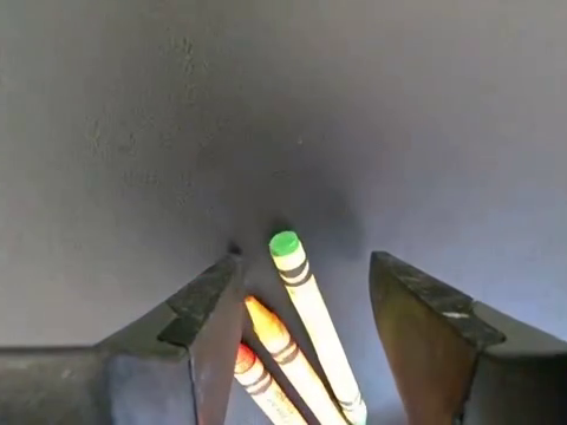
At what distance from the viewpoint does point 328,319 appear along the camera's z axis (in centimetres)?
12.3

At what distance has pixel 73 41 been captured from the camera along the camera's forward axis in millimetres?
82

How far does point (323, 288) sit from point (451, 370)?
59 mm

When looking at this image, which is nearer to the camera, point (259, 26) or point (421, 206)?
point (259, 26)

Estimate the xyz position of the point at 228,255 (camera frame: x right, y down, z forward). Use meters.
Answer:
(-0.016, 0.012, 0.110)

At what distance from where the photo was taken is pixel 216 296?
0.078m

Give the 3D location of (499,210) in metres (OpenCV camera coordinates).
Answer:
(0.067, -0.001, 0.122)

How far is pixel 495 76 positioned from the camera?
0.340 feet

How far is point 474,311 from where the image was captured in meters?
0.070

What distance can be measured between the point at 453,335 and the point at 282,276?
0.056m

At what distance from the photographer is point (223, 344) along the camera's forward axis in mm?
82

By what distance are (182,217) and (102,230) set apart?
0.84 inches

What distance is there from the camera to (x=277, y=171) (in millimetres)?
103

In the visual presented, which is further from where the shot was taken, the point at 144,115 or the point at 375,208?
the point at 375,208

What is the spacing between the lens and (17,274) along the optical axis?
10.1cm

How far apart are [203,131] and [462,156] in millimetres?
73

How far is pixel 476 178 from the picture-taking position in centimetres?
11.5

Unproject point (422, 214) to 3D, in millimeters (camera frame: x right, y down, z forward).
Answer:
(42, 0, 117)

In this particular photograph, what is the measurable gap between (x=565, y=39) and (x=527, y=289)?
82 millimetres

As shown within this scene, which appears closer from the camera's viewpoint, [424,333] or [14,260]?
[424,333]

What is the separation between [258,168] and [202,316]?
0.148ft
